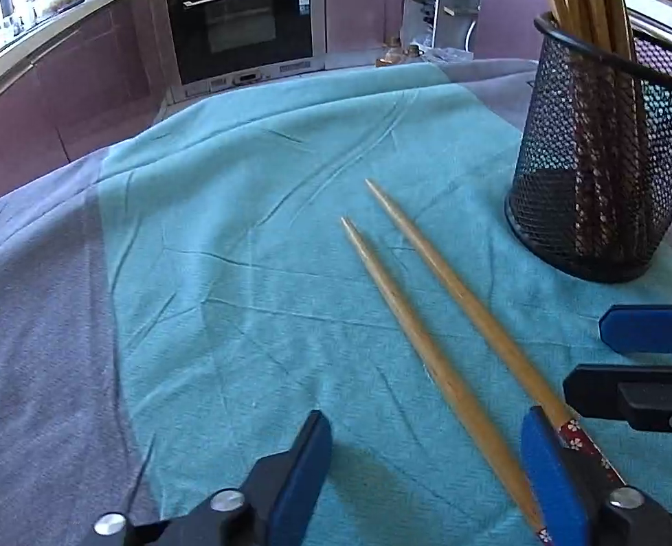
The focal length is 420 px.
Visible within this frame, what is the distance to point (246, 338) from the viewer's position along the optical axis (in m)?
0.147

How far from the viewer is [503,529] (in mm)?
93

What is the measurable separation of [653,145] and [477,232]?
0.084 meters

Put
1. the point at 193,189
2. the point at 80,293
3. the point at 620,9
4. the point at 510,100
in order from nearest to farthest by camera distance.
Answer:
1. the point at 620,9
2. the point at 80,293
3. the point at 193,189
4. the point at 510,100

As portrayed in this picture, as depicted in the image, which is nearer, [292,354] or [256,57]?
[292,354]

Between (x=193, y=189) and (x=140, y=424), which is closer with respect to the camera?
(x=140, y=424)

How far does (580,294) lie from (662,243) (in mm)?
69

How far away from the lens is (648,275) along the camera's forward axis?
0.149 m

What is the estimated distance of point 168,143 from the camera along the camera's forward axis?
0.785 feet

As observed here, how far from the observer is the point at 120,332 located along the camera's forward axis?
0.153 m

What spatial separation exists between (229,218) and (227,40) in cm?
216.9

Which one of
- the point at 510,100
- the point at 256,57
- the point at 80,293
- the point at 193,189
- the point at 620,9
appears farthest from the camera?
the point at 256,57

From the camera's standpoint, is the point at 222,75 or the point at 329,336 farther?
the point at 222,75

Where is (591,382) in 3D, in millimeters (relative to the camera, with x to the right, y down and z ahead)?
(70, 30, 98)

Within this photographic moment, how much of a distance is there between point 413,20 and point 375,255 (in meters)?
1.955

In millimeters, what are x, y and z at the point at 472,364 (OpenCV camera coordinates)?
(44, 30, 131)

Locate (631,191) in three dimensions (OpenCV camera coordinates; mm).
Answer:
(101, -31, 121)

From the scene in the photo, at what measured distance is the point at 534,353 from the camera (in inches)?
5.15

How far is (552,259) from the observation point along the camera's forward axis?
0.514 ft

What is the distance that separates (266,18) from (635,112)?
2.228 meters

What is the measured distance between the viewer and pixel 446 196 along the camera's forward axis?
19.2cm

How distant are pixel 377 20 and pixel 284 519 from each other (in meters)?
2.399

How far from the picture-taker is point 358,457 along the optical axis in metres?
0.114
